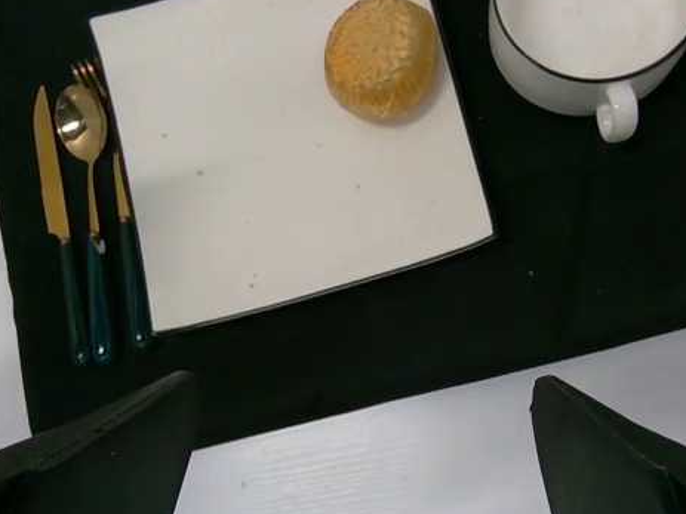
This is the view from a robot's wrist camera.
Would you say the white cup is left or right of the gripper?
Right
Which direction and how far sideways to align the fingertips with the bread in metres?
Right by 0.003 m
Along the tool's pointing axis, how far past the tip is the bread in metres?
About 0.229 m
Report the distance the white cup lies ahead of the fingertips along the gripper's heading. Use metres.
About 0.253 m
